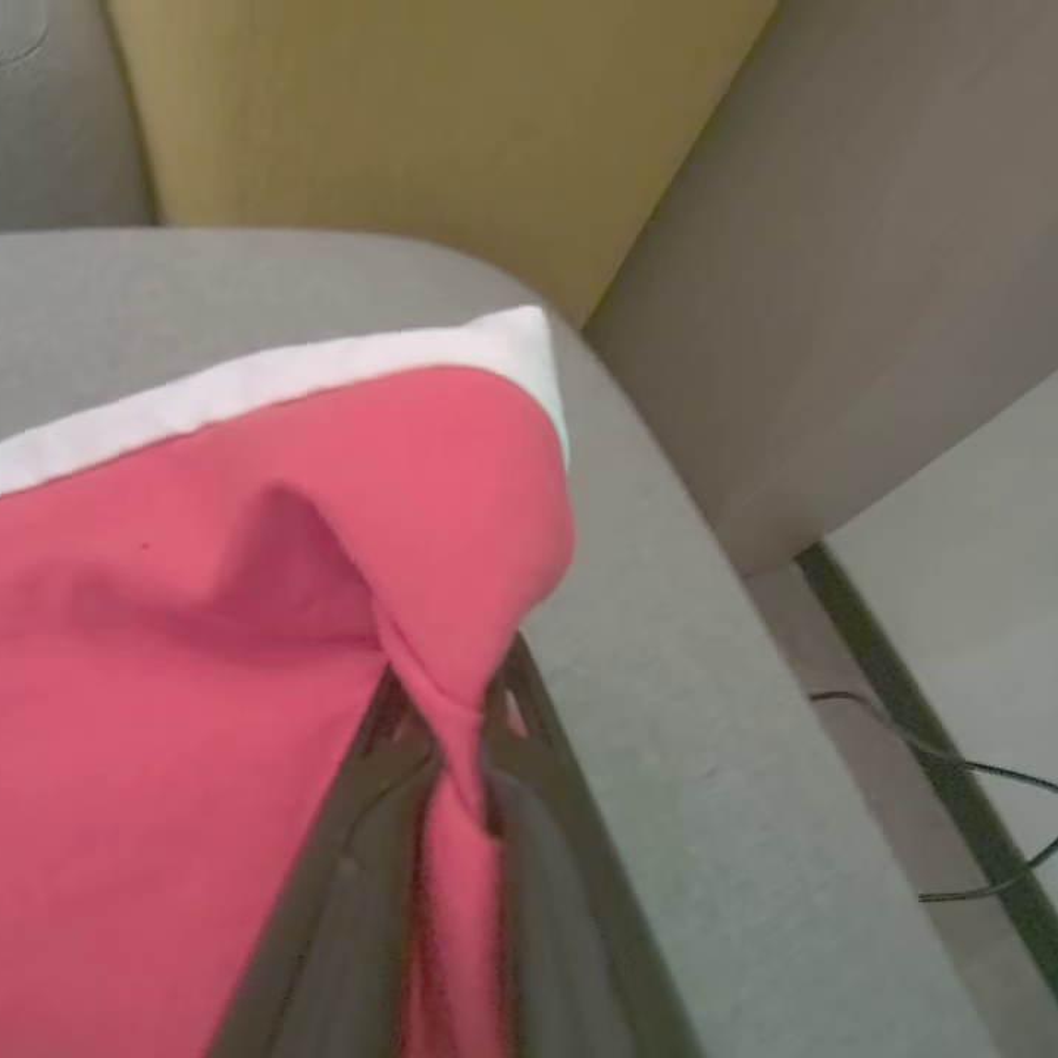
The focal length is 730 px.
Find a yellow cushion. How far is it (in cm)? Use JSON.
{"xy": [419, 132], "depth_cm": 34.5}
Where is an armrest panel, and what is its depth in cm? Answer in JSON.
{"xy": [902, 250], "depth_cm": 37.1}
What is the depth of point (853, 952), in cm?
20.4
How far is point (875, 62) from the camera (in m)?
0.356
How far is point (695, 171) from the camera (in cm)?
45.8
